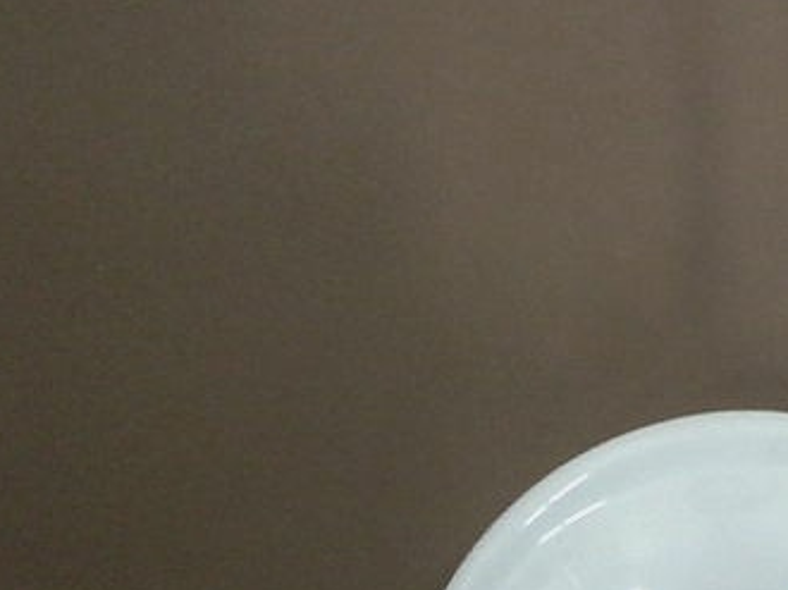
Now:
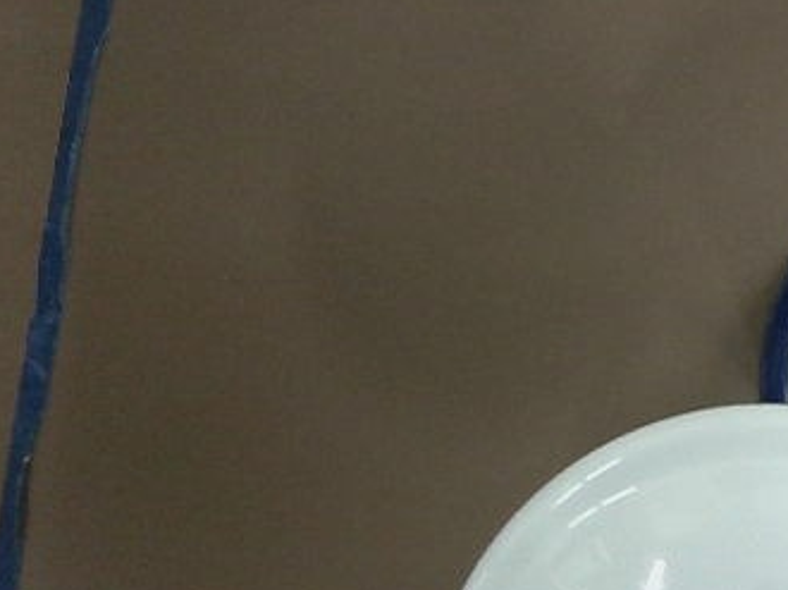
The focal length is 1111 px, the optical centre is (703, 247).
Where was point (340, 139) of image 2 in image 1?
out of view
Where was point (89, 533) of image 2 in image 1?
out of view
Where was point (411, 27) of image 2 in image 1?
out of view
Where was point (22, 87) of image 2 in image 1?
out of view
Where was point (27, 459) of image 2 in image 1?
out of view
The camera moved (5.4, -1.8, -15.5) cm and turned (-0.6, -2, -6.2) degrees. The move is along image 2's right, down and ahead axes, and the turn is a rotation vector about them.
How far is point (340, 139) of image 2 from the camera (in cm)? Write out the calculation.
In image 1: out of view, so can't triangulate
Estimated depth ≈ 33.8 cm
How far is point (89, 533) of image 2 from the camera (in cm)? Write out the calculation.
In image 1: out of view, so can't triangulate
Estimated depth ≈ 33.8 cm
